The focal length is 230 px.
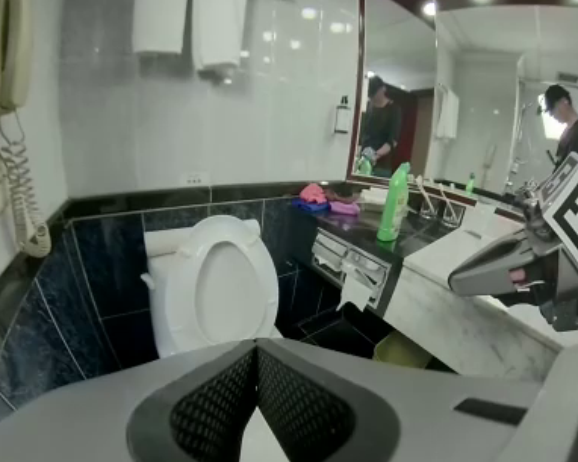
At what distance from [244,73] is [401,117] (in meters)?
0.858

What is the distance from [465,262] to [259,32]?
886 millimetres

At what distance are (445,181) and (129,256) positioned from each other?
256.8 centimetres

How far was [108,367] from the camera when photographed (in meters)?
0.610

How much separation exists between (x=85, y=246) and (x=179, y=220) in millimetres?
330

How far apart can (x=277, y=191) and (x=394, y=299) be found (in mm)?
587

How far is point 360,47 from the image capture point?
928 mm

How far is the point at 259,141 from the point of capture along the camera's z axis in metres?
0.809

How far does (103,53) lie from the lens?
1.329 feet

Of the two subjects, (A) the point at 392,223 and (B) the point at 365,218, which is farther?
(B) the point at 365,218

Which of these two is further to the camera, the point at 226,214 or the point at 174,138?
the point at 226,214

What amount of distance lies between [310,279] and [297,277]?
0.378 feet

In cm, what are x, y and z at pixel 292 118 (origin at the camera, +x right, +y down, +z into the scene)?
(2.3, -44.5, 85.6)

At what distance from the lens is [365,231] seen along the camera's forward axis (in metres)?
0.781

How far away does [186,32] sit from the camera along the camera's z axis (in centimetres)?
51.3

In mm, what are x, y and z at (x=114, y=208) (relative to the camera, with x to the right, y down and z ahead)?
(-540, -71, 584)

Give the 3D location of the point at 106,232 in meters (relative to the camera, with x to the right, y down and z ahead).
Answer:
(-0.579, 0.007, 0.592)

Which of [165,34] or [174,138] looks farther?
[174,138]

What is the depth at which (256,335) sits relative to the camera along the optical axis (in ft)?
2.311

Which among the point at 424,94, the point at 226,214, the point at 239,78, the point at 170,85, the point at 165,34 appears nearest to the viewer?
the point at 165,34

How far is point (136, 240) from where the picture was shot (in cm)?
66.3

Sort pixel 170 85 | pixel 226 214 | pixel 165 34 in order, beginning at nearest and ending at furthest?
pixel 165 34 < pixel 170 85 < pixel 226 214

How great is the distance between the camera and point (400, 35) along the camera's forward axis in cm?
91.5
